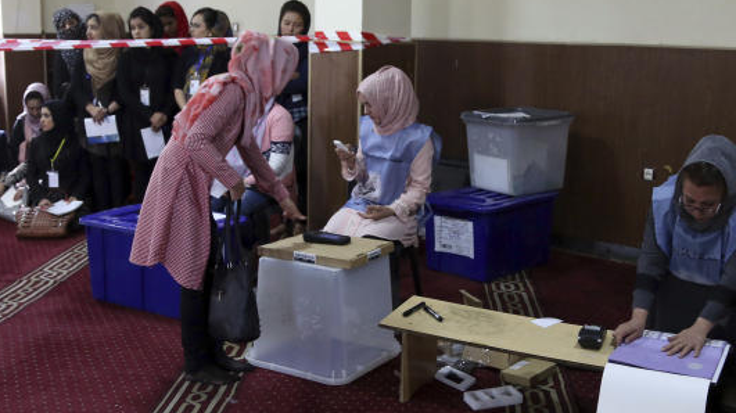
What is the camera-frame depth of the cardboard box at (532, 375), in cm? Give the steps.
Edge pixels: (502, 370), (554, 370)
True size parallel to the image plane: about 21.4 cm
Apparent size = 554 - 502 = 52 px
Focal length: about 910 px
Depth = focal length * true size / apparent size = 910 * 21.4 / 52 = 374.5 cm
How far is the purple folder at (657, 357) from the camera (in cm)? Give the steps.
Edge pixels: (615, 348), (723, 367)
True size parallel to the image plane: about 36.4 cm
Apparent size = sqrt((723 - 615)^2 + (367 - 348)^2) = 110 px
Depth = focal length * true size / apparent size = 910 * 36.4 / 110 = 301.1 cm
